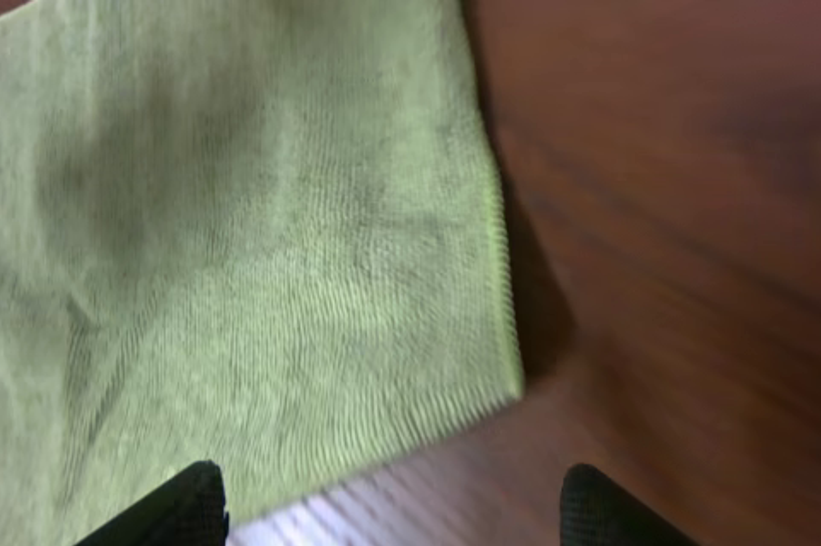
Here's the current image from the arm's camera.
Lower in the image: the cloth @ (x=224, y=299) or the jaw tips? In the image, the jaw tips appear lower than the cloth @ (x=224, y=299).
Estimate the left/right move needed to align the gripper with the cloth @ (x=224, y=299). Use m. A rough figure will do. Probably 0.06 m left.
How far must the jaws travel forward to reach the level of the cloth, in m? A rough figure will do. 0.11 m or so.
